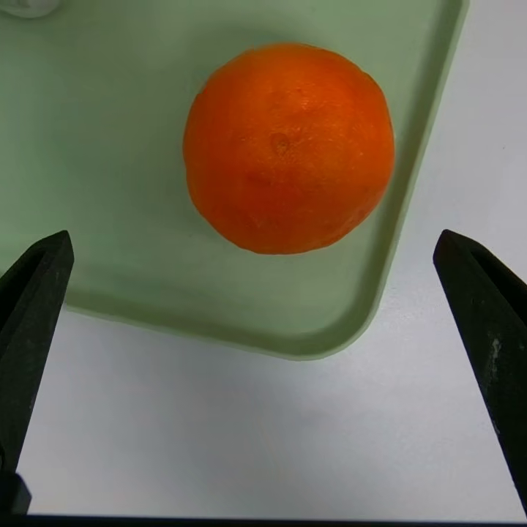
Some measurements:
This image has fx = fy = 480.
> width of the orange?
2.7 in
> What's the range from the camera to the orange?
5.5 in
